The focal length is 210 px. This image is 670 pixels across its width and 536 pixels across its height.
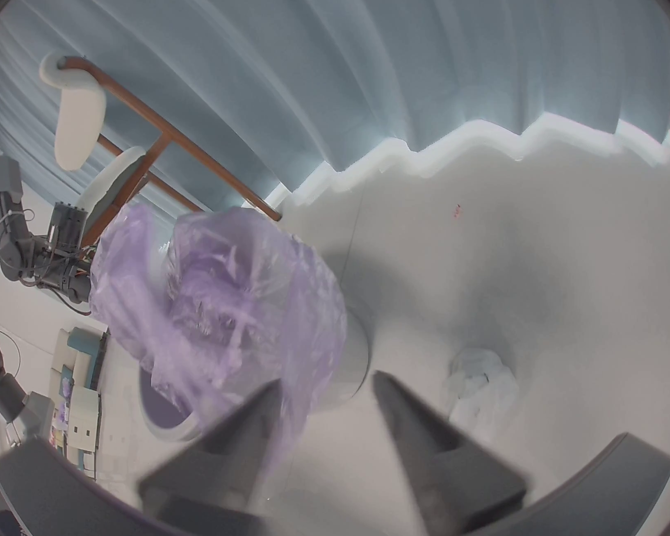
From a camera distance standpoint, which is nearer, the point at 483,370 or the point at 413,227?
the point at 483,370

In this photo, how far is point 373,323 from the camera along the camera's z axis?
0.352 metres

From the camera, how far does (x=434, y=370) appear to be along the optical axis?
0.264 m

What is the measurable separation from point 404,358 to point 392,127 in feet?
1.656

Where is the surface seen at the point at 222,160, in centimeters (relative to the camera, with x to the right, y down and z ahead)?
(-37.2, -36.0, 61.6)

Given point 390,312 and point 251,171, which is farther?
point 251,171

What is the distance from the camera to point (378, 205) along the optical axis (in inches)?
19.66

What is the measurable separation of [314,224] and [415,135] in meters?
0.341

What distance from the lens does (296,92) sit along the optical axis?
393mm

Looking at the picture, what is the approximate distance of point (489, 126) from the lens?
38.2 centimetres

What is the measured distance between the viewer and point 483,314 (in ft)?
0.878

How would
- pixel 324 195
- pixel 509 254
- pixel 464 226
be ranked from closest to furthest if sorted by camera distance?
pixel 509 254 < pixel 464 226 < pixel 324 195

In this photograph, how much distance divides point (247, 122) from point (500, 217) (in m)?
0.610

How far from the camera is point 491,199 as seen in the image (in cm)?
34.9

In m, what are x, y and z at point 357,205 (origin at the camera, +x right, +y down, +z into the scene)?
(0.059, -0.162, 0.539)

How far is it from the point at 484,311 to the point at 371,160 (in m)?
0.495

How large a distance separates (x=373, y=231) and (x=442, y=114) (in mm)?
318

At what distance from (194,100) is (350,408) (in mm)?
823

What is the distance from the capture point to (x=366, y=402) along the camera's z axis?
0.288 meters

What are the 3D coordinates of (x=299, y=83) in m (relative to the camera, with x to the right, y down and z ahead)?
(-0.076, -0.408, 0.380)

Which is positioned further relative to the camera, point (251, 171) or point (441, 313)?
point (251, 171)

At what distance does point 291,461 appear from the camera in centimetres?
28.6

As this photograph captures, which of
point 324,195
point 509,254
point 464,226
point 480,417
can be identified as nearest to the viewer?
point 480,417
